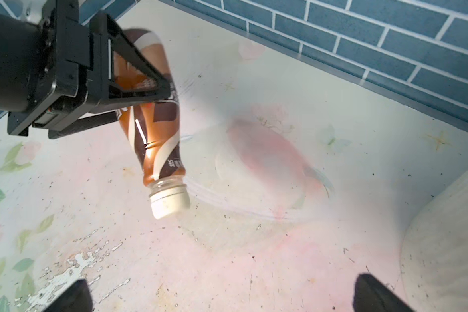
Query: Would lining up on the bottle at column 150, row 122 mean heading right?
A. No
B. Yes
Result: A
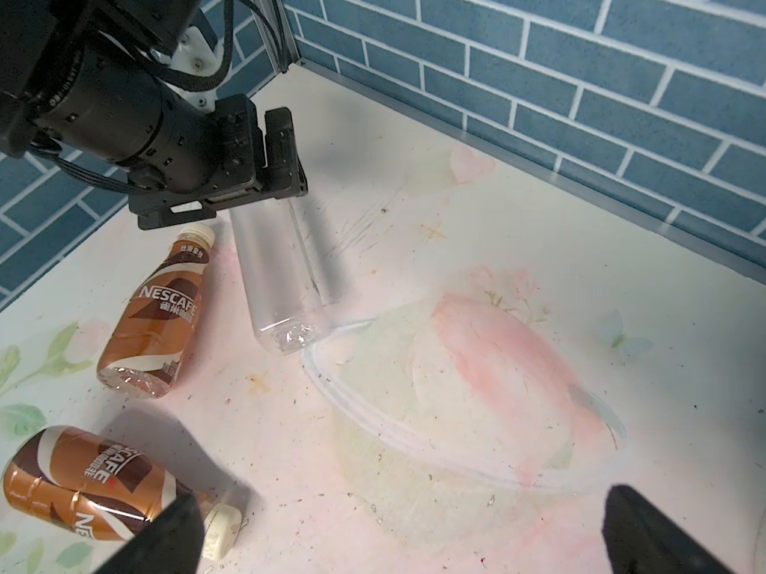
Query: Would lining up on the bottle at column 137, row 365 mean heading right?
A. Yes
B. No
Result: B
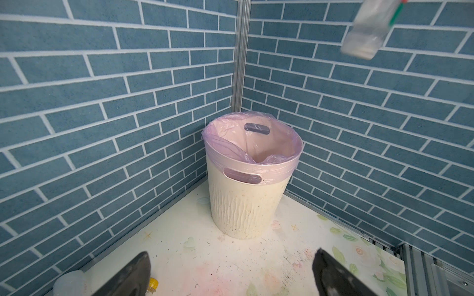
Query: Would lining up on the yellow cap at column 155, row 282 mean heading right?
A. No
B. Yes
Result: A
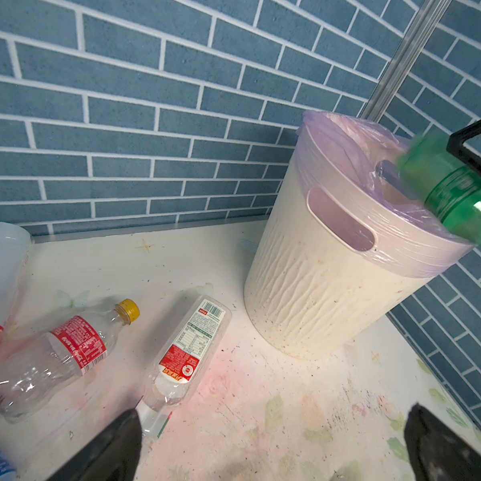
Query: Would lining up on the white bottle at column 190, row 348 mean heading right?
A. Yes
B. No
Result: B
